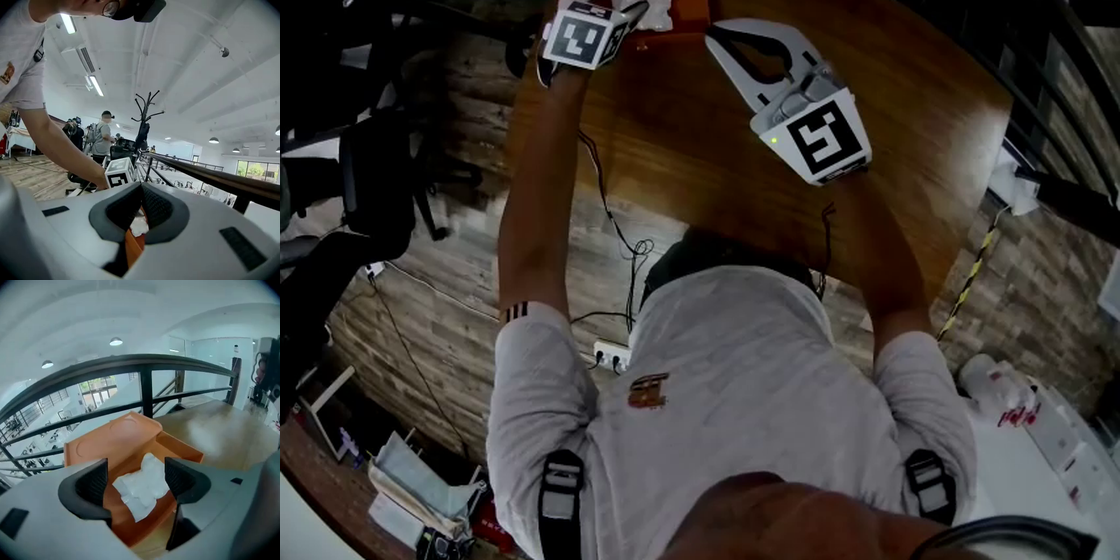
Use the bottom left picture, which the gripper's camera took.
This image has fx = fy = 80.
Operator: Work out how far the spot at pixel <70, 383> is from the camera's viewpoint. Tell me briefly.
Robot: Somewhere near 10.3in.
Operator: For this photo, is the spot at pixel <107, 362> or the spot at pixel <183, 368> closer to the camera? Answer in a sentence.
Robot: It's the spot at pixel <107, 362>.
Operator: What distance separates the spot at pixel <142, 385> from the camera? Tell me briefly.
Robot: Around 16.0in.
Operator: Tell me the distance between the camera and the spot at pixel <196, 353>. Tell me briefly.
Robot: 121.9in, roughly.
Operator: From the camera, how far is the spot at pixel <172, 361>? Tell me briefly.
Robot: 13.8in from the camera.
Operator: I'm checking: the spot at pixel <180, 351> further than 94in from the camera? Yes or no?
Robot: yes
